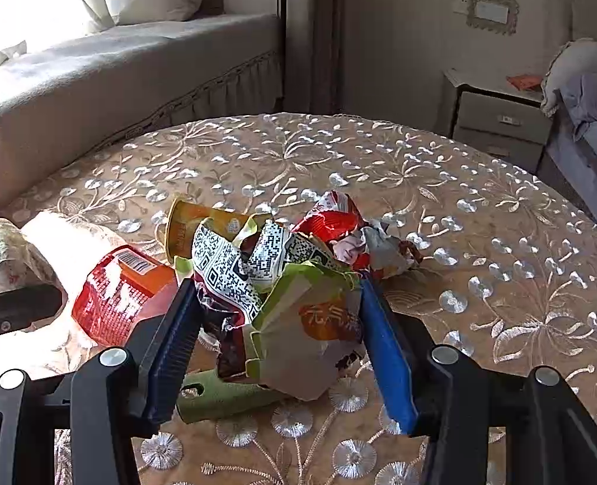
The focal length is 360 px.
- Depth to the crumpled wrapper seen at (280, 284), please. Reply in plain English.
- I'd estimate 10.1 cm.
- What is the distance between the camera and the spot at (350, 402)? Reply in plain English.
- That's 20.5 cm.
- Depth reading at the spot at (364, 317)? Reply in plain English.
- It's roughly 10.8 cm from the lens.
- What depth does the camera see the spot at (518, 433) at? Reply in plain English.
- The depth is 6.2 cm.
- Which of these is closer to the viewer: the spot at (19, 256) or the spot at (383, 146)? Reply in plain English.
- The spot at (19, 256).
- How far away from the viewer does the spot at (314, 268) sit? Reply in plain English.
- 10.5 cm.
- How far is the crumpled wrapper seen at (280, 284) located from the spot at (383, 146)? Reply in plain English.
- Close to 43.1 cm.
